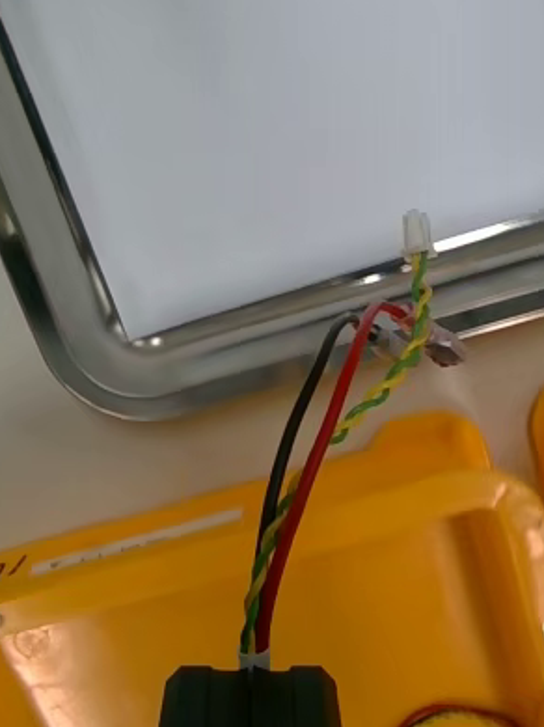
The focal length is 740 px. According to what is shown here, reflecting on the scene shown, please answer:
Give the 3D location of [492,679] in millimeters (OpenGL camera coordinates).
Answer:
(104, -149, -355)

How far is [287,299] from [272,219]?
1.27 inches

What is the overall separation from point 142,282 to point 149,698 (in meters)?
0.207

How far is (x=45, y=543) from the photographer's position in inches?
12.96

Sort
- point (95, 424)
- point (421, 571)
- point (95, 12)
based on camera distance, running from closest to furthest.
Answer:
point (95, 12)
point (95, 424)
point (421, 571)

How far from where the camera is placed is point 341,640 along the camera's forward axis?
34.8cm

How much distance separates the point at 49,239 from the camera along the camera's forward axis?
27.0 cm

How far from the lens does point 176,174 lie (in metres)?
0.275

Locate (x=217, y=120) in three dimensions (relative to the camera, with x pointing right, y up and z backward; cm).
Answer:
(-2.0, 9.0, -26.8)

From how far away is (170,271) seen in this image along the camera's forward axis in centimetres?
28.8

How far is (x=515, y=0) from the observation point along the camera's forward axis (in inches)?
9.95

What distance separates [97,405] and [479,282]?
149 millimetres

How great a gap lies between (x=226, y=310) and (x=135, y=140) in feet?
0.243

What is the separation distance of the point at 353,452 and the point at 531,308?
0.312 feet

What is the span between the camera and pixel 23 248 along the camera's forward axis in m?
0.258

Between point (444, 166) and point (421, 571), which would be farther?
point (421, 571)

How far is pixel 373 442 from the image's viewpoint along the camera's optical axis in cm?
30.9

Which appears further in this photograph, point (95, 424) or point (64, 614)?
point (95, 424)

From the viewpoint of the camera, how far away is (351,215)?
0.280 m

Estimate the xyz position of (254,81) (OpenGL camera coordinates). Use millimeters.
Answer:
(-6, 103, -263)

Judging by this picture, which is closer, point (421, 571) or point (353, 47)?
point (353, 47)

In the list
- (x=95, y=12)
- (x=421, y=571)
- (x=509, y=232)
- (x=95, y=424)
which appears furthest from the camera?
(x=421, y=571)

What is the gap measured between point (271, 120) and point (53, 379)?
13.9cm
